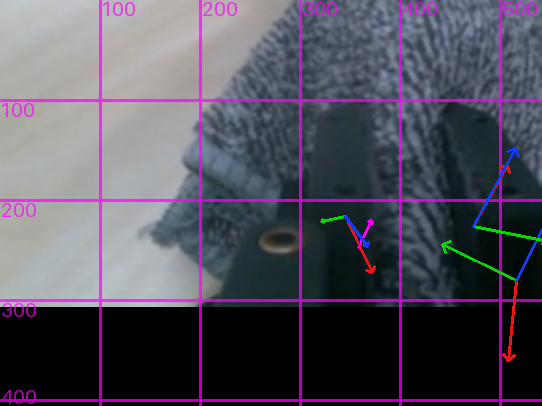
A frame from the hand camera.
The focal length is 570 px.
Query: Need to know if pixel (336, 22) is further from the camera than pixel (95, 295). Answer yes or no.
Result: No
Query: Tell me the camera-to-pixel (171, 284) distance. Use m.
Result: 0.158
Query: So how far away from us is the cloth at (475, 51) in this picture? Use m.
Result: 0.092
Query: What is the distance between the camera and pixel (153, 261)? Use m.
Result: 0.160
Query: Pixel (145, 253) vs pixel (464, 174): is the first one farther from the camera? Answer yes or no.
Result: Yes
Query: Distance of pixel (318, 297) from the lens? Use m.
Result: 0.060
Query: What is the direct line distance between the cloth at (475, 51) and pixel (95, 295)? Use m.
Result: 0.115
